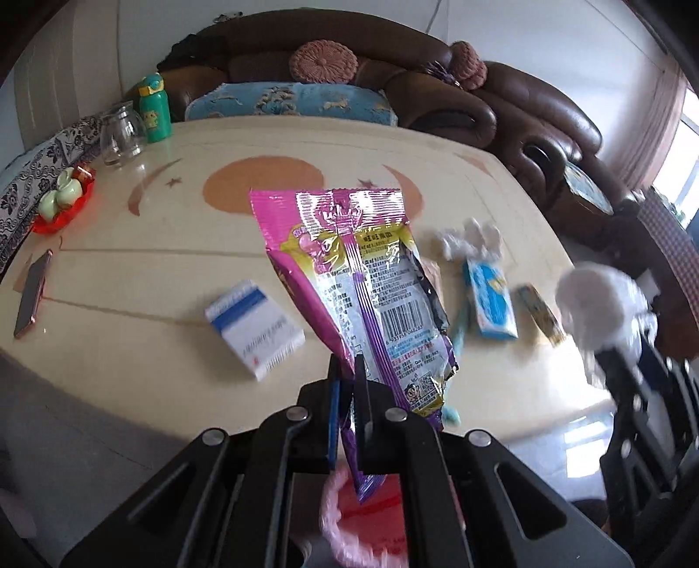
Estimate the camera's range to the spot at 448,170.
~54.9 centimetres

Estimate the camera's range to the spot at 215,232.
~33.4 centimetres

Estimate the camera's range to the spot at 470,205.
~46.7 centimetres

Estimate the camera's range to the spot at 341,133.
~58.2 centimetres

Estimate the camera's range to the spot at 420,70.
~104.3 centimetres

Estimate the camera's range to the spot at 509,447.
~21.8 centimetres

